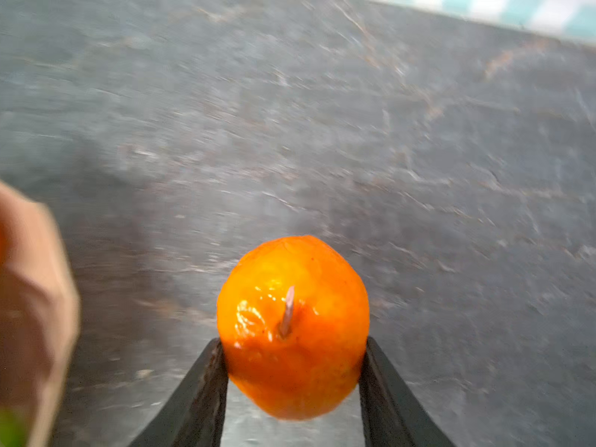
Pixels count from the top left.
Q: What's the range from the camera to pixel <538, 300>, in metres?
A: Approx. 0.169 m
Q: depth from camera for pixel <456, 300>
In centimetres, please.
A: Approx. 17.2 cm
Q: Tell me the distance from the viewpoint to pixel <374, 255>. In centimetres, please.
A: Approx. 18.4 cm
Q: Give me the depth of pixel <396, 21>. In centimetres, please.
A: Approx. 24.6 cm
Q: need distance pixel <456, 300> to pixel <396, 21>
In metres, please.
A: Approx. 0.250 m
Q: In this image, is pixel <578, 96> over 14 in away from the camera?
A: Nope
